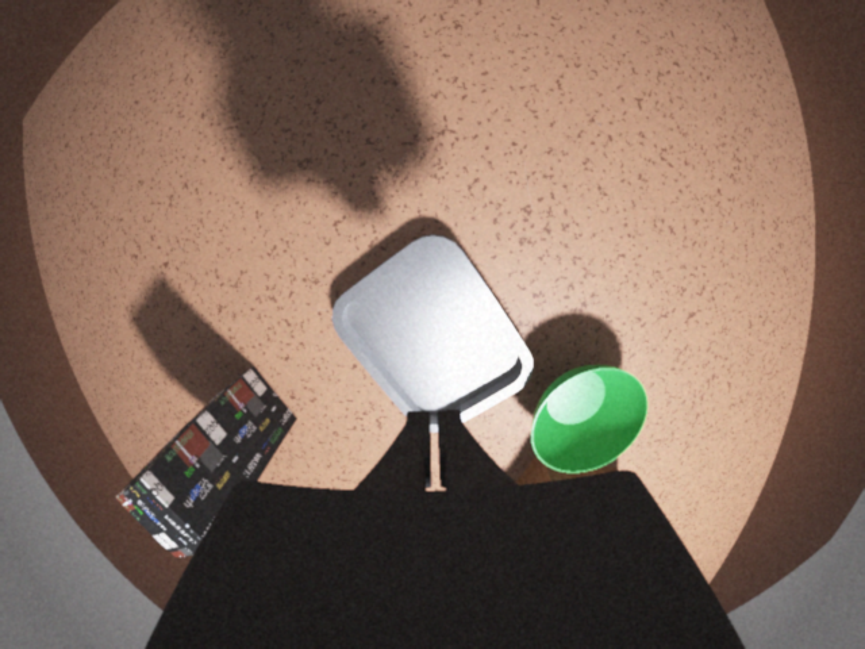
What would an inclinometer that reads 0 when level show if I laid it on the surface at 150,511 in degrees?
0°

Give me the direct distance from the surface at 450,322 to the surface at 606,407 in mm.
151 millimeters

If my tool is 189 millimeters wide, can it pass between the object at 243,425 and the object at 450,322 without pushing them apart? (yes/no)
no

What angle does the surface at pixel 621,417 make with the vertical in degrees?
29°

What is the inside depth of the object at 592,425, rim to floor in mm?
39 millimeters

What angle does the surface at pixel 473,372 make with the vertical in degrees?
90°

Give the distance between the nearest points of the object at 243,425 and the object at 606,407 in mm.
196 millimeters

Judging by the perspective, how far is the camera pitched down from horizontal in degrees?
71°

